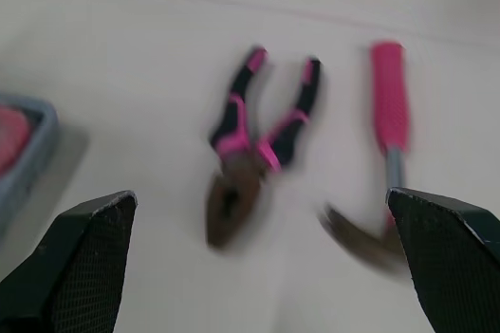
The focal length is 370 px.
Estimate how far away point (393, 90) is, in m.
0.24
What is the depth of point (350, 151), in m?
0.22
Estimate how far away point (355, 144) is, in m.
0.22
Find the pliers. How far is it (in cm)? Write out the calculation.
Location: (246, 164)
Edge pixels: (213, 132), (290, 162)
Size in pixels = √((290 − 213)² + (162 − 132)²) = 83 px
Real size ≈ 4.8 cm
Depth = focal length × real size / size in pixels = 370 × 4.8 / 83 = 21.4 cm
